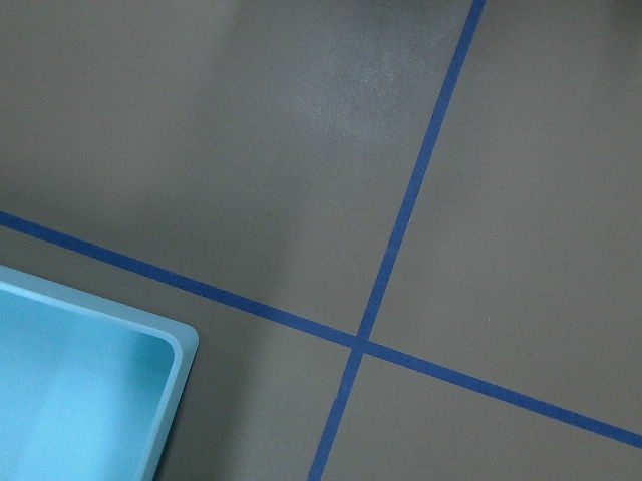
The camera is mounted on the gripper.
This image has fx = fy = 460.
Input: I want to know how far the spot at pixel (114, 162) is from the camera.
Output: 36.5 centimetres
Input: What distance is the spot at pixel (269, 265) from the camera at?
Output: 36.6 centimetres
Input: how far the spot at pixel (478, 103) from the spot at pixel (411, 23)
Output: 8.8 centimetres
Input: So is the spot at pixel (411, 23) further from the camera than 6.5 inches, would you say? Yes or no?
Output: Yes
